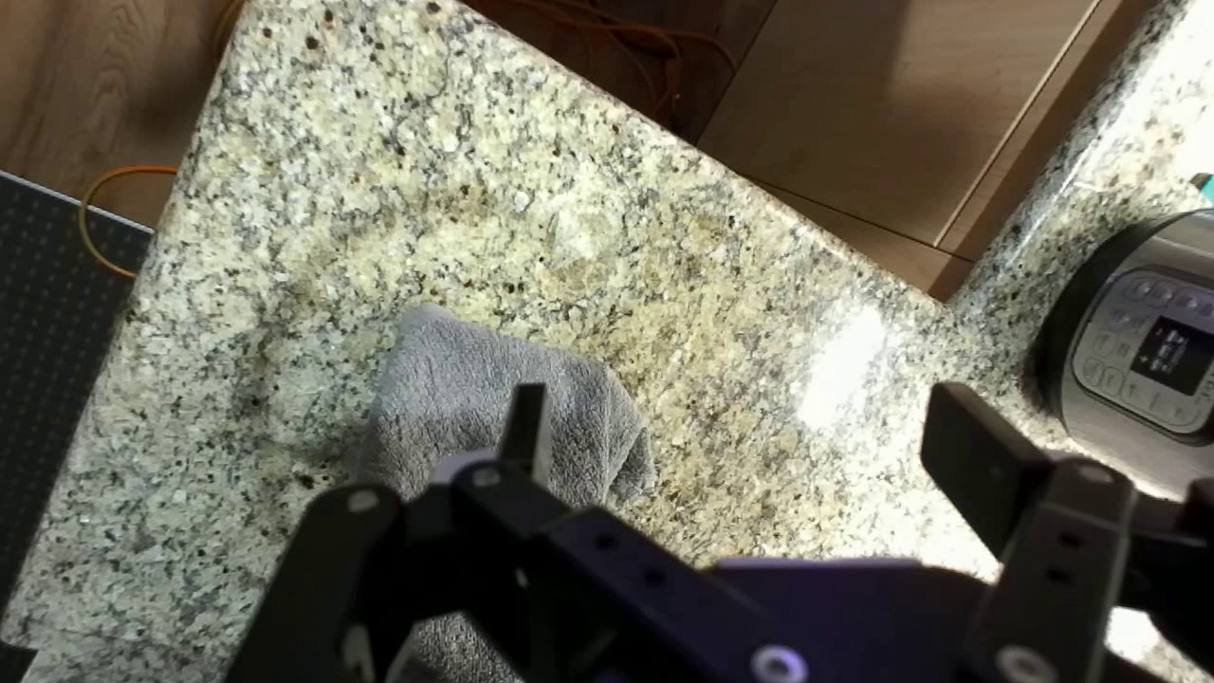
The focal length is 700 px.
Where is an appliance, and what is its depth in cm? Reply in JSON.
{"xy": [1127, 333], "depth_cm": 53.9}
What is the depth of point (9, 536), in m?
1.357
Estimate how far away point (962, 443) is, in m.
0.142
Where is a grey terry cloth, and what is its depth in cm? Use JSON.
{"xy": [457, 366], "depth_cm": 44.6}
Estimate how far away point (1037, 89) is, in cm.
62.8
